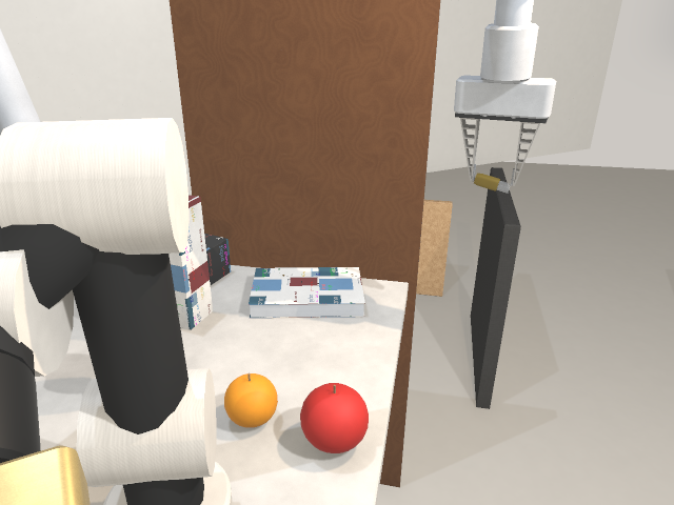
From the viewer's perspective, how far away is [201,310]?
33.28 inches

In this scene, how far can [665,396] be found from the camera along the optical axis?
208.7cm

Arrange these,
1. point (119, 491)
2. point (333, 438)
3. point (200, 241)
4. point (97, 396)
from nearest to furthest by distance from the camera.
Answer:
point (97, 396)
point (119, 491)
point (333, 438)
point (200, 241)

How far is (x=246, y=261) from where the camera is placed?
1.42 m

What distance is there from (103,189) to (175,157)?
0.198 ft

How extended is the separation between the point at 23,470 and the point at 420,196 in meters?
1.10

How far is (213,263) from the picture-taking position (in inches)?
37.47

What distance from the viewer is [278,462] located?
590 mm

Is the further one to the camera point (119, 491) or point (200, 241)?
point (200, 241)

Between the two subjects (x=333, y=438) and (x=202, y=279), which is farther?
(x=202, y=279)

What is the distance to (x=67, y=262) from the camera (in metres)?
0.33

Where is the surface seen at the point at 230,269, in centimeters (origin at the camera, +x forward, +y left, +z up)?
(100.4, 20.8, -3.4)

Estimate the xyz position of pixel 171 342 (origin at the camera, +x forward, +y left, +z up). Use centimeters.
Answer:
(40.5, 13.1, -7.1)

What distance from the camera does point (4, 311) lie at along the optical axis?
293 millimetres

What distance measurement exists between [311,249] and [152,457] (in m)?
0.97

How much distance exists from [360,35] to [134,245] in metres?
0.93

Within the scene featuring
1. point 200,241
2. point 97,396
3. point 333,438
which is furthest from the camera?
point 200,241

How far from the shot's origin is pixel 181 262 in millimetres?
774

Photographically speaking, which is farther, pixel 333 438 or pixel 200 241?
pixel 200 241

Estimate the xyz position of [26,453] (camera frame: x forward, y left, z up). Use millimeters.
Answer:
(249, 152, -99)

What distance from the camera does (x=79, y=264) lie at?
1.090ft

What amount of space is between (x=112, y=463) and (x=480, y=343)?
1.79 m

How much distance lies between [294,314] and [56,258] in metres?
0.56
